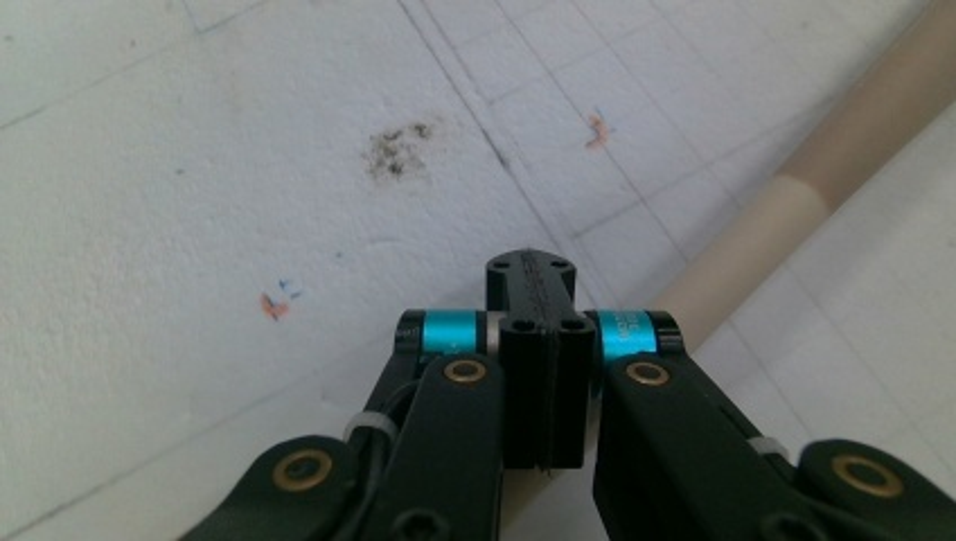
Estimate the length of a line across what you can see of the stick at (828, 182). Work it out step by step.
Physical size ≈ 1.7 cm
Edge pixels: (796, 152), (847, 200)
Size in pixels = √((847 - 796)² + (200 - 152)²) = 70 px
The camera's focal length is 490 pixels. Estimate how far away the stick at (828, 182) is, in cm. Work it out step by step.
Depth = focal length × physical size / size in pixels = 490 × 1.7 / 70 = 11.9 cm
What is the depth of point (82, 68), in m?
0.16
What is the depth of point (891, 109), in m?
0.12
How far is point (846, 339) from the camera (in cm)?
10.9
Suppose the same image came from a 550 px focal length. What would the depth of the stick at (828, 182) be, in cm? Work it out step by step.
Depth = focal length × physical size / size in pixels = 550 × 1.7 / 70 = 13.4 cm
